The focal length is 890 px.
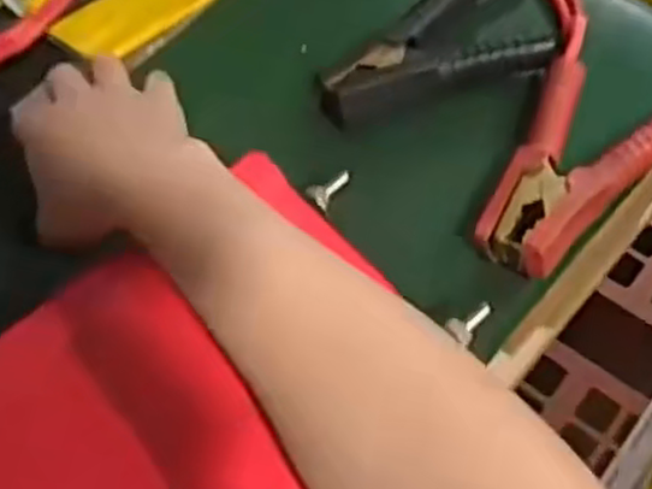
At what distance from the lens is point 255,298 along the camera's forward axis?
363 millimetres

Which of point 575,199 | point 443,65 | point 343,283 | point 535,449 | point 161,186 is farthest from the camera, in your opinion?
point 443,65

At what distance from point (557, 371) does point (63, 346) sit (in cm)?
85.9

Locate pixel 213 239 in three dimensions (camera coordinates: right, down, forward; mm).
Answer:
(-48, -2, 376)

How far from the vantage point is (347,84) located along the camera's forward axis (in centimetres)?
52.3

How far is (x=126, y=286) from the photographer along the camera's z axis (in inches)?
16.64

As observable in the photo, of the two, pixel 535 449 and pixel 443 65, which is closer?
pixel 535 449

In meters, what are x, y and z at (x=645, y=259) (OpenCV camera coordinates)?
(0.434, 0.020, 1.202)

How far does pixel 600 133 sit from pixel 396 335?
0.278 metres

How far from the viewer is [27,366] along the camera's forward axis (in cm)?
40.8

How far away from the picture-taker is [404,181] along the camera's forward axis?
587 millimetres

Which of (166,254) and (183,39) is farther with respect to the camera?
(183,39)

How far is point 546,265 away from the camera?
0.462 meters

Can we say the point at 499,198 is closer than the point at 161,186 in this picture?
No

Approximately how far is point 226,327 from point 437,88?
0.786ft

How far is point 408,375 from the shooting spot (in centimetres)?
34.2

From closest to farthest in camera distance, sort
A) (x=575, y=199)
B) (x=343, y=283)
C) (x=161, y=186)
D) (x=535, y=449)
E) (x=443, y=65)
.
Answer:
(x=535, y=449) < (x=343, y=283) < (x=161, y=186) < (x=575, y=199) < (x=443, y=65)

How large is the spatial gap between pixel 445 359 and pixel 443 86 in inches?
9.41

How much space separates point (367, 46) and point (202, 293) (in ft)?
0.817

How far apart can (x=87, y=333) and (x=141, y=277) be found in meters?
0.036

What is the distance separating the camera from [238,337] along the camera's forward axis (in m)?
0.361

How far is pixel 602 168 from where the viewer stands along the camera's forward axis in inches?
19.06

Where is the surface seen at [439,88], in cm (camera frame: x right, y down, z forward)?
(6.9, -9.4, 53.5)
